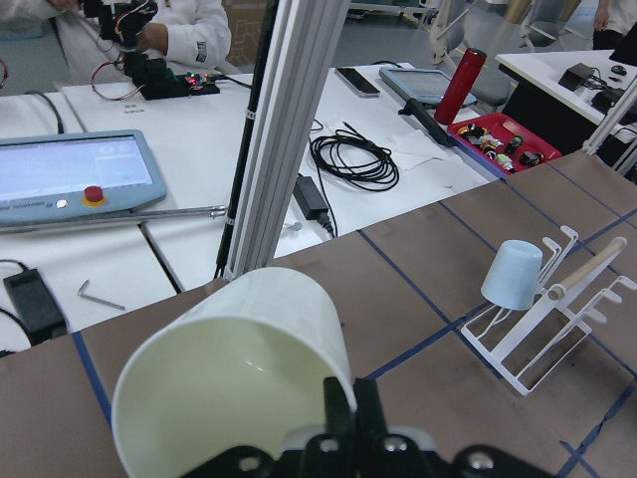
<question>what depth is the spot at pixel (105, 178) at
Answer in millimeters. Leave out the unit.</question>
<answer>834</answer>
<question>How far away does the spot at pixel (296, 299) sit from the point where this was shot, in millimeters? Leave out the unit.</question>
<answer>170</answer>
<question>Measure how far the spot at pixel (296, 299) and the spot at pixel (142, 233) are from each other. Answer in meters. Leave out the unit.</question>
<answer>0.715</answer>
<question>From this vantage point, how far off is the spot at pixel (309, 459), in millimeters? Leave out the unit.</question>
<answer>108</answer>
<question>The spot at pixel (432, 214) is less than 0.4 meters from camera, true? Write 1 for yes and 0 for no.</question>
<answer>0</answer>
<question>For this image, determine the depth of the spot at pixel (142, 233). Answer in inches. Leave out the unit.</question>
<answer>32.1</answer>
